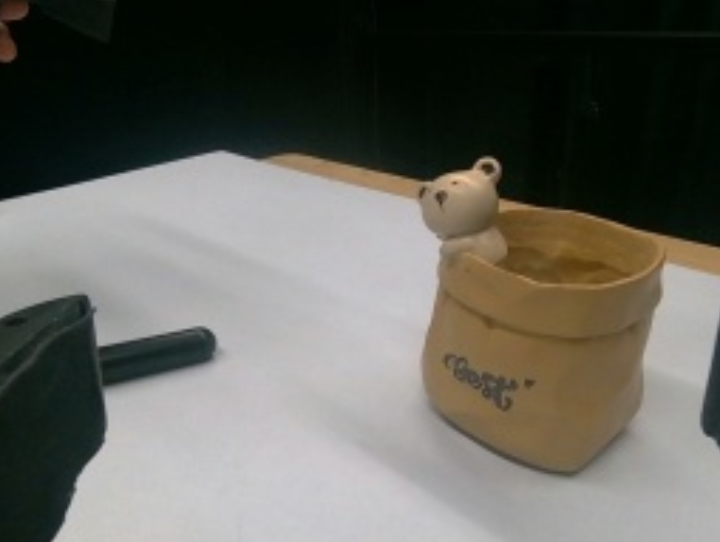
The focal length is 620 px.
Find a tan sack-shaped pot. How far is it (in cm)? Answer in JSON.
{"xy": [540, 324], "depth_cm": 20.0}
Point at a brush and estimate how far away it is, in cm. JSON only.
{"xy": [148, 356], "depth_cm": 29.5}
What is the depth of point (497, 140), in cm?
161.2
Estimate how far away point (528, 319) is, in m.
0.202
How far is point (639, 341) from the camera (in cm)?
21.2
